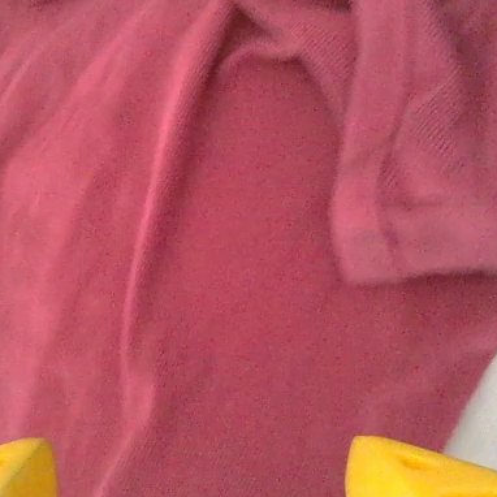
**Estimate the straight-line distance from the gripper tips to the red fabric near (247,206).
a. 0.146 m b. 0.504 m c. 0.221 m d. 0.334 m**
a

